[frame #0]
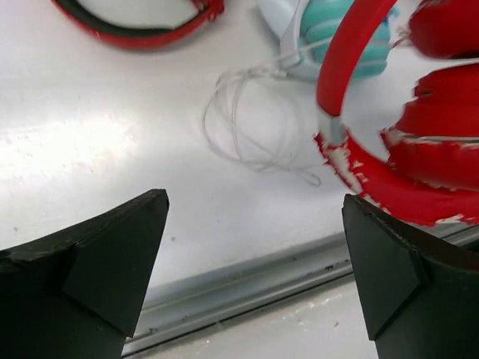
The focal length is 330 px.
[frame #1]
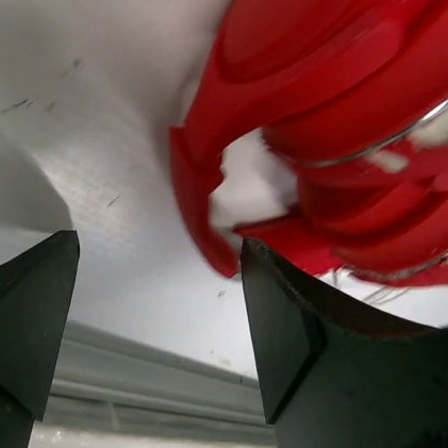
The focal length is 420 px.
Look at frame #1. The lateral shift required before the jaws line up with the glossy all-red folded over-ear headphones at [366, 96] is 4.6 cm to the right.
